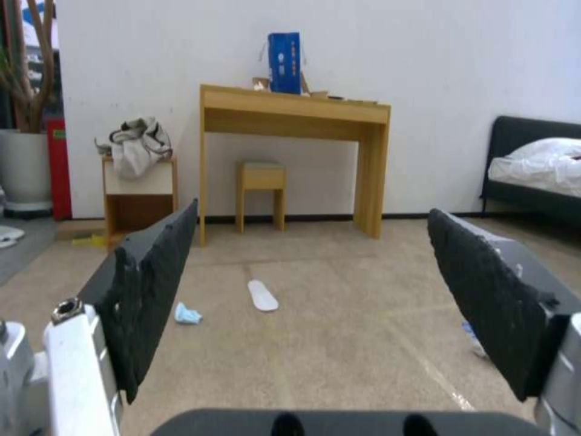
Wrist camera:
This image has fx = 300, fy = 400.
Judging by the image, how wide do you think the bluish bag liner is?
A) 21 cm
B) 12 cm
C) 37 cm
D) 7 cm
-> A
What's the z-distance of the bluish bag liner from the camera?
A) 196 cm
B) 358 cm
-> A
